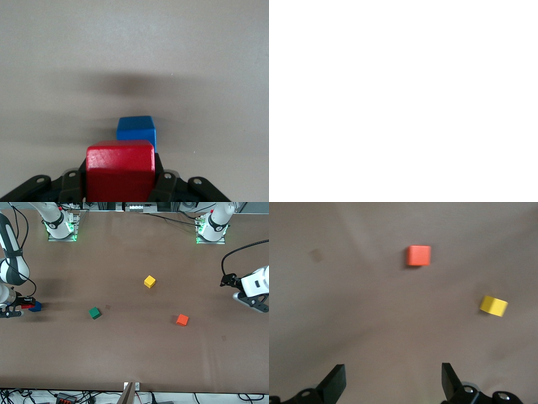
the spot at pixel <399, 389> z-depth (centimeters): 56.1
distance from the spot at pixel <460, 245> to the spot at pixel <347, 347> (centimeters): 45.0
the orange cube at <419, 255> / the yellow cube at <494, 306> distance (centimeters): 28.2
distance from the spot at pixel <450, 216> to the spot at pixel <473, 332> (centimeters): 37.7
